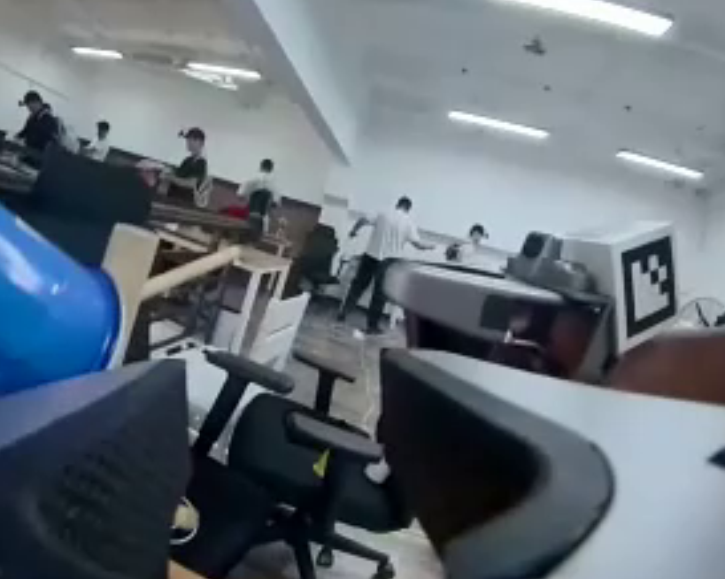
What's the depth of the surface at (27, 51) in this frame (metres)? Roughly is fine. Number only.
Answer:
4.0
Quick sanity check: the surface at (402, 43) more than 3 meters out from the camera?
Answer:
yes
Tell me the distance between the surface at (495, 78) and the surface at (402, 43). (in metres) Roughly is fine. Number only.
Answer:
1.2
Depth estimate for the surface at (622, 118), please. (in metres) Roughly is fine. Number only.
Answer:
4.7
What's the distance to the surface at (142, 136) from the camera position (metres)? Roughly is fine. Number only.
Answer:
5.2
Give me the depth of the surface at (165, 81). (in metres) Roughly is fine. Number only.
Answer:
5.0
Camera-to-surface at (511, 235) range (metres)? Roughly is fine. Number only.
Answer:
5.6
